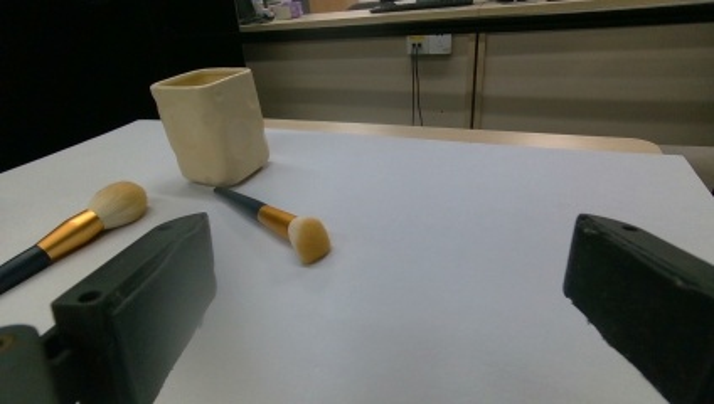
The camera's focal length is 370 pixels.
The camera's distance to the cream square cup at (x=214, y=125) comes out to 13.8 in.
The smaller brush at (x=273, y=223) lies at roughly 11.8 in from the camera.
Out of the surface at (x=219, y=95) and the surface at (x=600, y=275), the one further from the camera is the surface at (x=219, y=95).
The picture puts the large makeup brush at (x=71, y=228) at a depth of 12.2 in.
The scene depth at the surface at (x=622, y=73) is 48.8 in.
